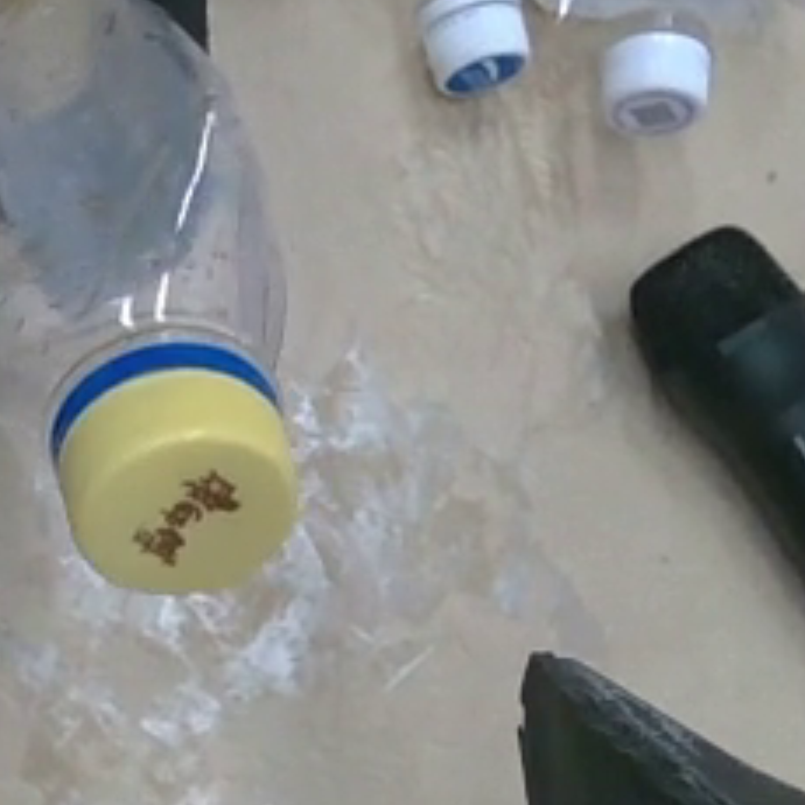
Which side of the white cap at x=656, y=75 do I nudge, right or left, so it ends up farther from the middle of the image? left
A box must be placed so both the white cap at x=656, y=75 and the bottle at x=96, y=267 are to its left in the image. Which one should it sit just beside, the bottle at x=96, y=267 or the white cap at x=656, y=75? the white cap
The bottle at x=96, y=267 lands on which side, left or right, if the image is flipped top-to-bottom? left
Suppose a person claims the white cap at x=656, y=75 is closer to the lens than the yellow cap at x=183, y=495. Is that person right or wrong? wrong
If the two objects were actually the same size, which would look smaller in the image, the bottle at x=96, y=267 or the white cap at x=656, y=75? the white cap
